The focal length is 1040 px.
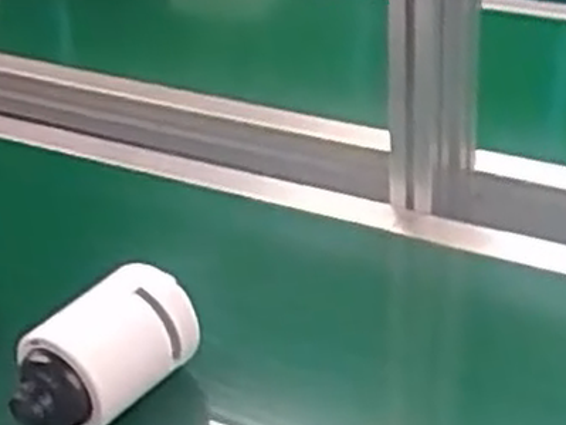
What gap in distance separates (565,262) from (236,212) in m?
0.292

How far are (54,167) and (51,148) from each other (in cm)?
2.7

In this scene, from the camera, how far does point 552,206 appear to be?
95.2cm

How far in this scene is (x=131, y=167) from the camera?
1001mm

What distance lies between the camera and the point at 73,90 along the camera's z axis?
1153 millimetres

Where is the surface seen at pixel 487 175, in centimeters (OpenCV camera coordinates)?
(19.2, -3.5, 97.2)

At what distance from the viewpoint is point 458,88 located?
1.049 meters

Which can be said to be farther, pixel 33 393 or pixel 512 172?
pixel 512 172

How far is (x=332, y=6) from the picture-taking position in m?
1.622

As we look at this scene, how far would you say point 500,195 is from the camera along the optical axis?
966 mm

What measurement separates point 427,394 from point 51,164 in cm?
47.9

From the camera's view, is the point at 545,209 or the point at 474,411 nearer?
the point at 474,411

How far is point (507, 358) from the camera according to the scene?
27.50 inches

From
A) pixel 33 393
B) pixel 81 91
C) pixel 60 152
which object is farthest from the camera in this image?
pixel 81 91

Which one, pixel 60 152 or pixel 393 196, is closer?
pixel 393 196

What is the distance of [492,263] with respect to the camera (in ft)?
2.796

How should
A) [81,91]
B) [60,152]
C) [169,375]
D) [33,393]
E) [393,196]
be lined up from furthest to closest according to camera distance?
[81,91]
[60,152]
[393,196]
[169,375]
[33,393]

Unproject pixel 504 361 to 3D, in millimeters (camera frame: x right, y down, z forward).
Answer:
(150, 101, 700)

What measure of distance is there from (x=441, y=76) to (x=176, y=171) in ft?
0.897

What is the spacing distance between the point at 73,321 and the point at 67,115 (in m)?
0.532

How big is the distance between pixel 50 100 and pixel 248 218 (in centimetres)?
34.8

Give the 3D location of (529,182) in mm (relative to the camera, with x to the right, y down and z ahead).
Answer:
(231, -28, 968)

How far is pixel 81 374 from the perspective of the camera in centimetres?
63.3
